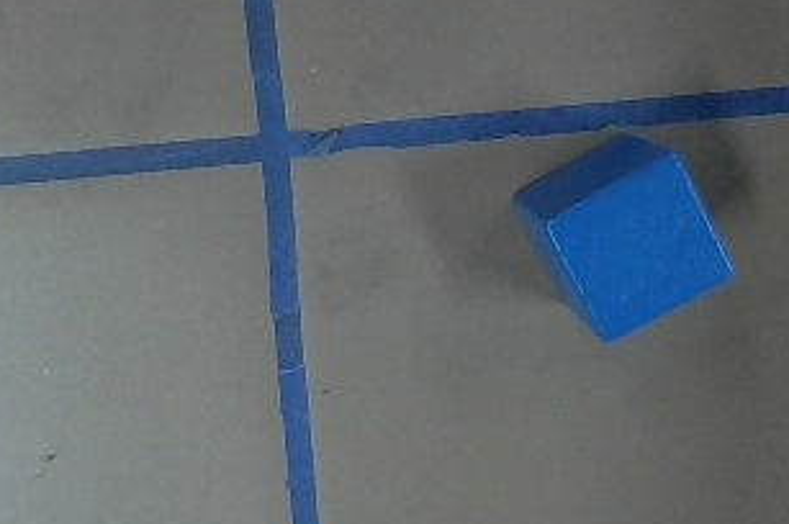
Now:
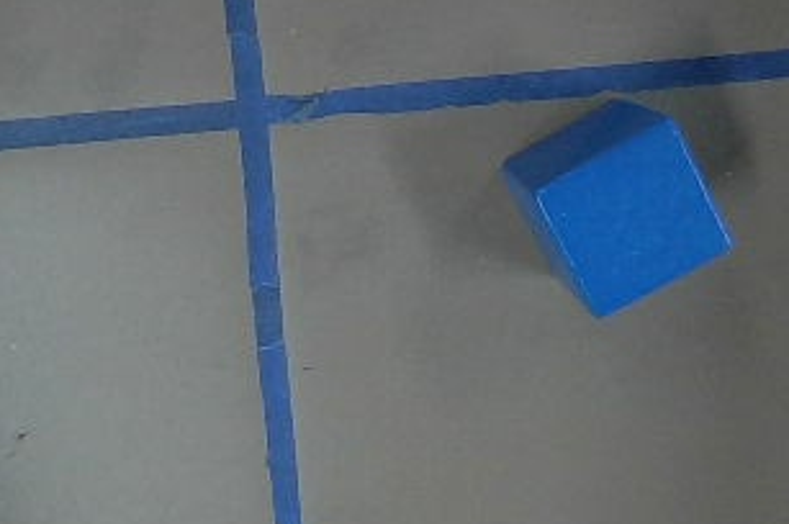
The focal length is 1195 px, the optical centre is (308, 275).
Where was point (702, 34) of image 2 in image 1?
[704, 72]
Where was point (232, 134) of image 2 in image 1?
[255, 167]
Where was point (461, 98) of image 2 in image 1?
[474, 133]
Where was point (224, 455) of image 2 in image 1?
[246, 476]
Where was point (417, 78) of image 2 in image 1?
[432, 113]
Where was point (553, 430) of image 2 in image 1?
[563, 451]
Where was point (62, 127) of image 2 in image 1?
[93, 160]
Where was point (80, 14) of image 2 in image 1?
[112, 52]
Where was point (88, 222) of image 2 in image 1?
[117, 250]
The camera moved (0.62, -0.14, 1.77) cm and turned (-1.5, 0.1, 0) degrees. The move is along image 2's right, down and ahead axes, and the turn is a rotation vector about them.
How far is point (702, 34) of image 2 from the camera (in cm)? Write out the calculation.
In image 1: (704, 72)
Lens distortion: small
Without the rotation = (704, 72) rotated by (1.5, -0.1, 0) degrees = (704, 40)
Shift in y = 40 - 34 = 6 px, too small to triangulate
Estimated depth ≈ 40.8 cm
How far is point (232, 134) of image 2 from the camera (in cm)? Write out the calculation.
In image 1: (255, 167)
Lens distortion: small
Without the rotation = (255, 167) rotated by (1.5, -0.1, 0) degrees = (253, 135)
Shift in x = 253 - 232 = 21 px
Pixels from centre = 253 - 308 = -55 px
Depth = (focal length * move right - pixels from centre * move ahead) / shift = (1195 * 0.62 - (-55) * 1.77) / 21 = (740.9 - (-97.35)) / 21 = 838.25 / 21 = 39.9 cm
